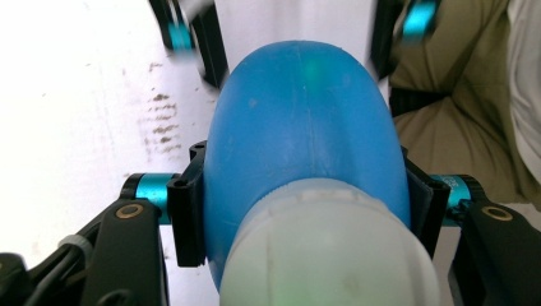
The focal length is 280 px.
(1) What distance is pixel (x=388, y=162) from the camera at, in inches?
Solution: 3
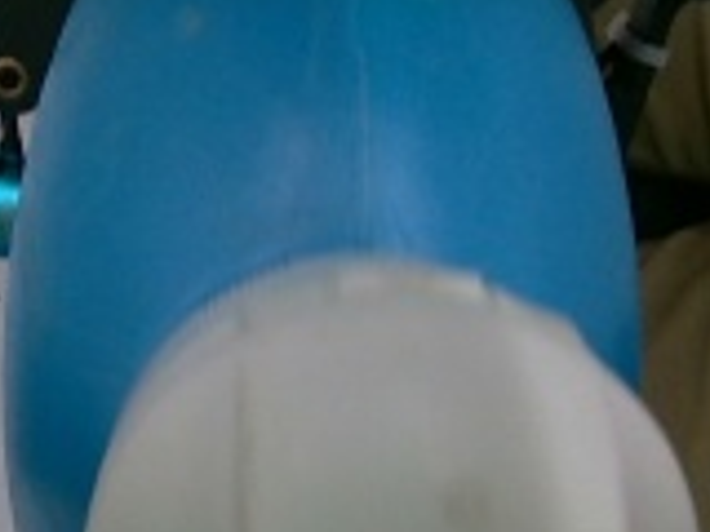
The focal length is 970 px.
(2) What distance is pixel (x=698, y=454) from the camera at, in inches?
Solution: 18
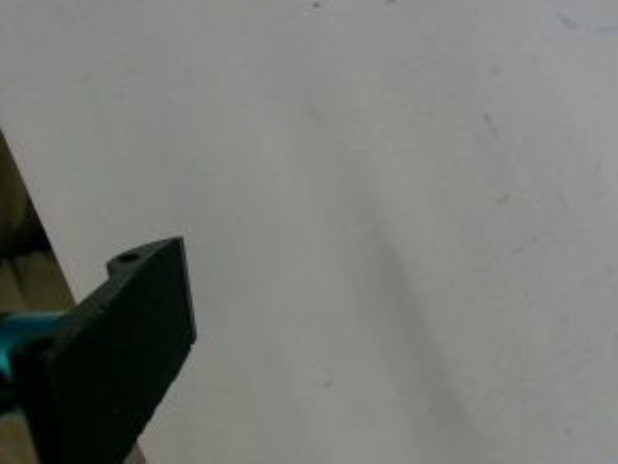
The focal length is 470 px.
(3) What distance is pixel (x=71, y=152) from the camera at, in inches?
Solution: 11
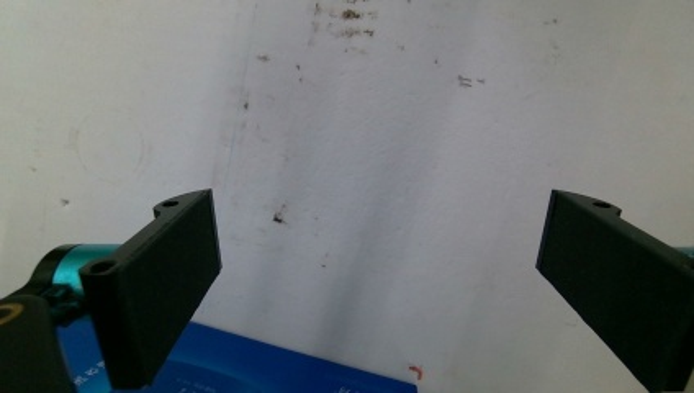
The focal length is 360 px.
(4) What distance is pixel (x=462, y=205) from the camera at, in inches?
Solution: 9
